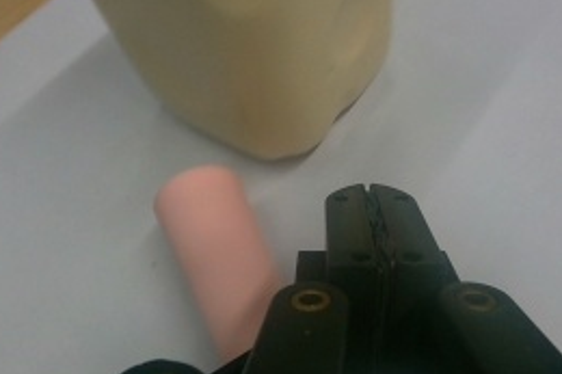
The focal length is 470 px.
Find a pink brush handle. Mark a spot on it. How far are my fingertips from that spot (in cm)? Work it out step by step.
Where the fingertips would meet: pixel (362, 241), depth ≈ 11.4 cm
Pink brush handle: pixel (215, 245), depth ≈ 14.2 cm
Ahead = object depth - fingertip depth = 14.2 - 11.4 = 2.8 cm
Right of the fingertips ≈ -4.2 cm
Down from the fingertips ≈ 0.3 cm
Distance = √(ahead² + right² + down²) = √(2.8² + (-4.2)² + 0.3²) = 5.1 cm
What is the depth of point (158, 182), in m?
0.186
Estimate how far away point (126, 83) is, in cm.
21.4
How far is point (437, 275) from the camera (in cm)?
8.1
